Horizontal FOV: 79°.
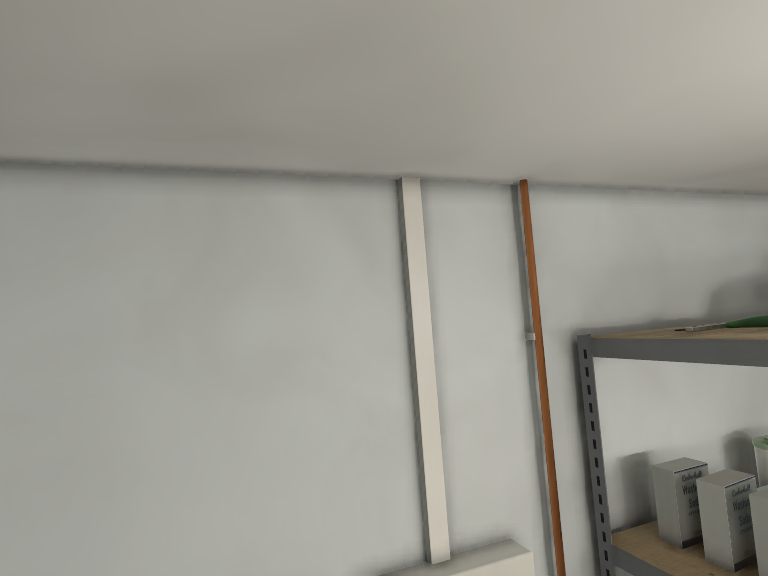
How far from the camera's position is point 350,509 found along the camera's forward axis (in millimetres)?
836

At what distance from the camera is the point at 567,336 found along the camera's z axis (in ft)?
3.422

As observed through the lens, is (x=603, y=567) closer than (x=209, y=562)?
No

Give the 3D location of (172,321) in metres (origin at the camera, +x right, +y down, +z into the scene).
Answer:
(-0.344, 0.054, 0.762)

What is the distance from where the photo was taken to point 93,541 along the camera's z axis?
27.41 inches

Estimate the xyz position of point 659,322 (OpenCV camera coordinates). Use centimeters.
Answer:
(67.5, 8.4, 114.7)

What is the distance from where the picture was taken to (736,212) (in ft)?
4.226

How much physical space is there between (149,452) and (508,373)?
0.679 meters

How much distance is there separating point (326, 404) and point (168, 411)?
0.258 meters

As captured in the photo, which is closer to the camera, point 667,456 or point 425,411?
point 425,411

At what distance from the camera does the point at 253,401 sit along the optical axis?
79.5cm

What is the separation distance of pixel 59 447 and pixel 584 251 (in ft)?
3.511

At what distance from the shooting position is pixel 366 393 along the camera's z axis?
866 mm

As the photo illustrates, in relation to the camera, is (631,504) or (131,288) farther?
(631,504)

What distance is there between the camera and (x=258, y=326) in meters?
0.809

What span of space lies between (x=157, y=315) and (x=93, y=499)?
28.6 centimetres

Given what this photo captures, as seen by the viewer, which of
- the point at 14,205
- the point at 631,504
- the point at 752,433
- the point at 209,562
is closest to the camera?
the point at 14,205

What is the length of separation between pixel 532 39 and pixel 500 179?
508 millimetres

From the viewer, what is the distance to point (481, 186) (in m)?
0.999

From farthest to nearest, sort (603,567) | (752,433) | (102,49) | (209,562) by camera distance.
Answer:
(752,433)
(603,567)
(209,562)
(102,49)

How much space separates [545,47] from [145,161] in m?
0.601

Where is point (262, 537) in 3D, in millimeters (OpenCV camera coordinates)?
(-202, 415, 780)

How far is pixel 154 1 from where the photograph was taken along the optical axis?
0.389 meters
